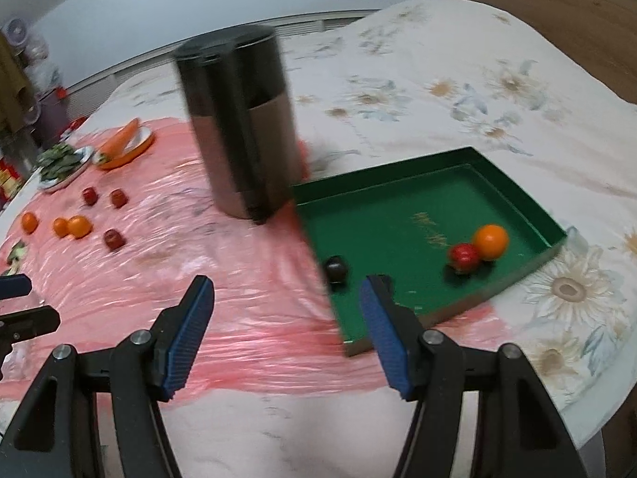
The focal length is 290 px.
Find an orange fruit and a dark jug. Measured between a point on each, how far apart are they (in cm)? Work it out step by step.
Orange fruit: at (491, 240), depth: about 24.3 cm
Dark jug: at (230, 70), depth: about 22.3 cm
Gap across the image: about 30.0 cm
Depth gap = 24.3 - 22.3 = 2.0 cm
Distance = sqrt(gap across the image^2 + depth gap^2) = sqrt(30.0^2 + 2.0^2) = 30.1 cm
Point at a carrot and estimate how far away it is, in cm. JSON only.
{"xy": [113, 147], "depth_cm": 57.3}
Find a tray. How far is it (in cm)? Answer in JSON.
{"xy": [394, 218], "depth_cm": 33.9}
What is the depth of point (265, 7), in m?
1.659
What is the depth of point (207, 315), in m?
0.104
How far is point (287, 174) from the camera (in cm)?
38.3
